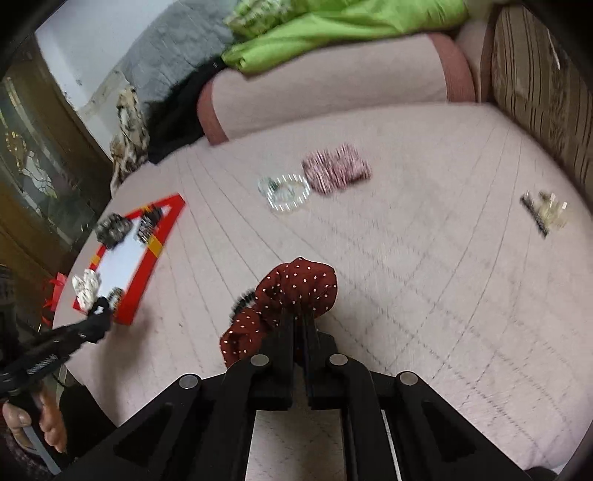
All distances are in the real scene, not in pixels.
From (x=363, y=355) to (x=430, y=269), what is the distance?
99mm

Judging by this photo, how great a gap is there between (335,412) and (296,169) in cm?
33.2

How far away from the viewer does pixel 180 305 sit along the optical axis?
0.259 metres

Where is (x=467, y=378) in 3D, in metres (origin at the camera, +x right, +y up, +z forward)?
(0.131, -0.093, 0.114)

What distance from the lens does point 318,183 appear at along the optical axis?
0.943 ft

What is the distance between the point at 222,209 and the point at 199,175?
0.198 meters

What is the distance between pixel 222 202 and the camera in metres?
0.367

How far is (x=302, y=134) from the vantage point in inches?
16.81

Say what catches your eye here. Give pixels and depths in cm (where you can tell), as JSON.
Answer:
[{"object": "pink bolster", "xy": [326, 92], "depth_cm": 44.9}, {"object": "green cloth", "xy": [333, 29]}, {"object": "red dotted scrunchie", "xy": [292, 296], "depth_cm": 12.2}]

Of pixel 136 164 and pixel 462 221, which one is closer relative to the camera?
pixel 462 221

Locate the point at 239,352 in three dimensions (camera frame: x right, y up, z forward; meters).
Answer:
(-0.029, -0.053, 0.114)

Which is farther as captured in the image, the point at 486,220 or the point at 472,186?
the point at 472,186

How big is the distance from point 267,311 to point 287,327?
29 millimetres

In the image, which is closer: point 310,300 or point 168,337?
point 310,300

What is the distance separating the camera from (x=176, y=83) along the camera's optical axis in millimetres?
559

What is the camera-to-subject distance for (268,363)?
0.234 ft

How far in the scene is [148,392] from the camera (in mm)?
193

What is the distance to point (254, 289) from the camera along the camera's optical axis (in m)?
0.240
